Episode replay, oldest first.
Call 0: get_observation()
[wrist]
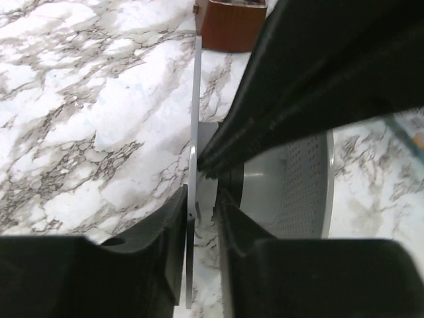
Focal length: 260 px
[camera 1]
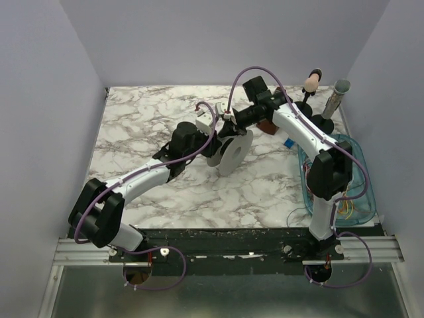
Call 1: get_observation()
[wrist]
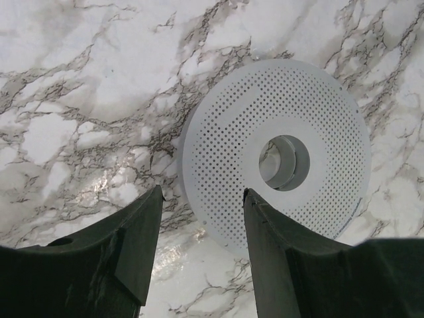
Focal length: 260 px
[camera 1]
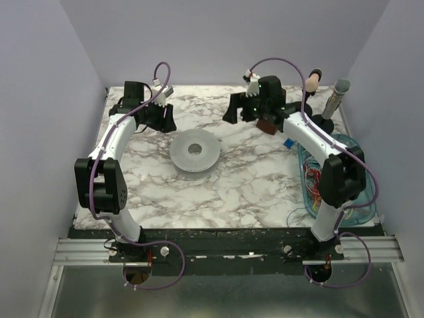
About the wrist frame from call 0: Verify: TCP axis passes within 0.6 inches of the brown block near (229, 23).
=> No.
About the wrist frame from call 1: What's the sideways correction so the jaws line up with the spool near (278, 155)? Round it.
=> Looks like 3 inches right.
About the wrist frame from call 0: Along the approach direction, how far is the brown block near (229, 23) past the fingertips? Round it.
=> Estimated 11 inches.
